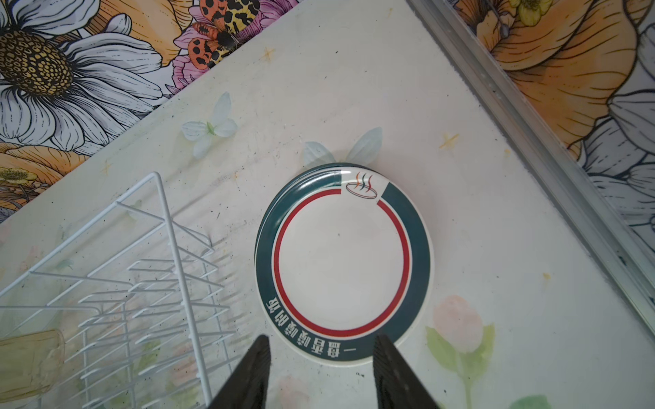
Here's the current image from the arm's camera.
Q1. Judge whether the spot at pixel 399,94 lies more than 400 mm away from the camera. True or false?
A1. false

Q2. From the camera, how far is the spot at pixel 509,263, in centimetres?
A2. Roughly 21.2 cm.

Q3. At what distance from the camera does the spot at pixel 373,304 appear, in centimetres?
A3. 22.0 cm from the camera.

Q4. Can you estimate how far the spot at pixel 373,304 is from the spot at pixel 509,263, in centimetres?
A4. Around 13.0 cm.

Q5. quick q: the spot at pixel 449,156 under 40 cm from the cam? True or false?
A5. true

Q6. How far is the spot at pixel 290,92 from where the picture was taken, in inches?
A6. Maybe 13.3 in.

